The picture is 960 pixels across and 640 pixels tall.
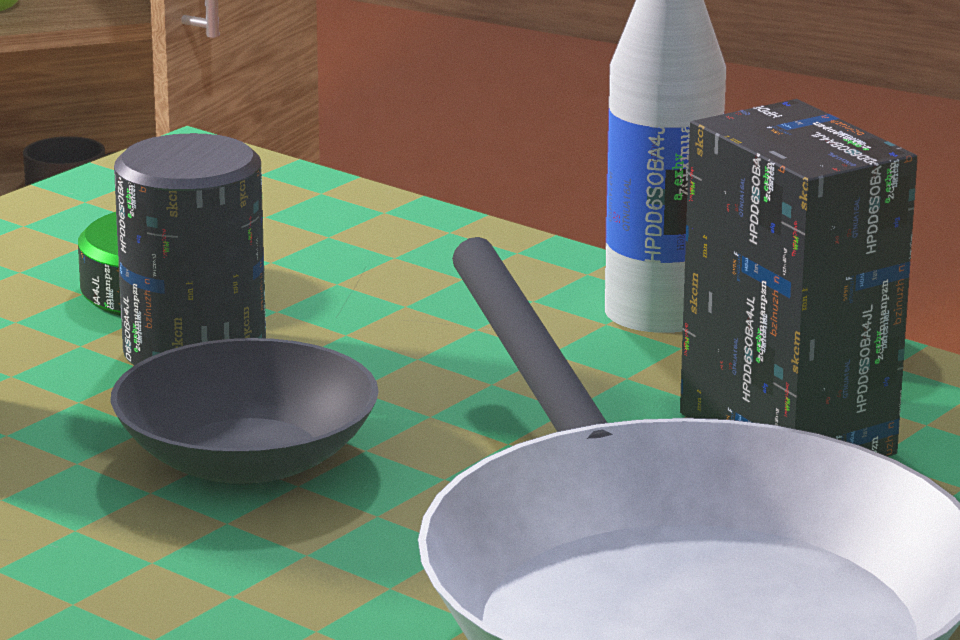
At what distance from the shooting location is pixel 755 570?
1301 mm

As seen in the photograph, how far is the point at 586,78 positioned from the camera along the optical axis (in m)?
4.101

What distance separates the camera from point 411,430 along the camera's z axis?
4.725 feet

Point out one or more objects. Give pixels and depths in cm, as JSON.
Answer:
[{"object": "bowl", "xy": [244, 407], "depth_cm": 144.6}]

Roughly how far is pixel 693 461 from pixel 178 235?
0.292 m

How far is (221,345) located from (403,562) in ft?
0.632

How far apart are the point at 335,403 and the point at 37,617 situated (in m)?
0.221

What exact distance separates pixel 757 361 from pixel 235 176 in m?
0.277

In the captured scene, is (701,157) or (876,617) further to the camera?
(701,157)

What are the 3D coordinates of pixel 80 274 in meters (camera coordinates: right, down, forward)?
(-0.215, -0.025, 1.582)

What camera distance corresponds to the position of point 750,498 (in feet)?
4.392

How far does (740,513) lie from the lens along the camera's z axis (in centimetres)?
133.9

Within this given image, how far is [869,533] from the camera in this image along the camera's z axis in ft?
4.287

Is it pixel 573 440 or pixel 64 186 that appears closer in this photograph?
pixel 573 440

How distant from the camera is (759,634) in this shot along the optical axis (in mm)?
1249

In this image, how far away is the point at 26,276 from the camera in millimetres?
1617

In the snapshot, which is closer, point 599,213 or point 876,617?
point 876,617

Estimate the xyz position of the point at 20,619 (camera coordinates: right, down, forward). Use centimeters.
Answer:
(-19.8, 12.9, 126.6)
